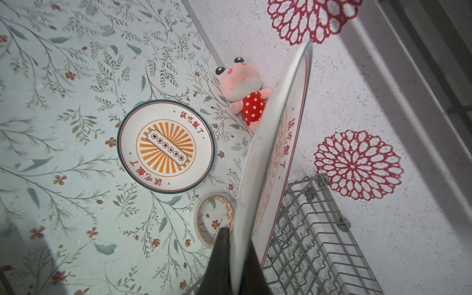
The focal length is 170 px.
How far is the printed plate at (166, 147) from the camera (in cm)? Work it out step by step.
Actual size: about 18.5 cm
Opposite edges: (165, 100), (165, 193)
Apparent size = 193 - 100 = 93 px
Depth = focal length * actual size / apparent size = 170 * 18.5 / 93 = 33.8 cm
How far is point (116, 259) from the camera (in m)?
0.24
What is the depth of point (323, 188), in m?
0.43
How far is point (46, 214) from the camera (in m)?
0.22
